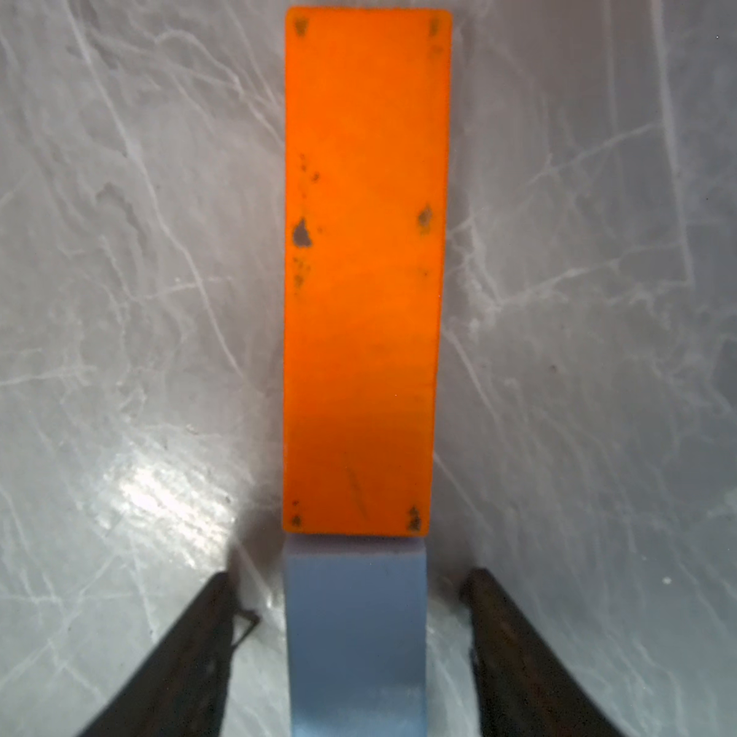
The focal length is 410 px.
### The orange block near (367,59) — depth?
about 70 millimeters

### Straight-line distance, gripper fingertips to the light blue block near (355,581)?
about 15 millimeters

### Across and up/down, how far is the orange block near (367,59) from where the TCP is pointing?
right: 2 millimeters, then up: 99 millimeters

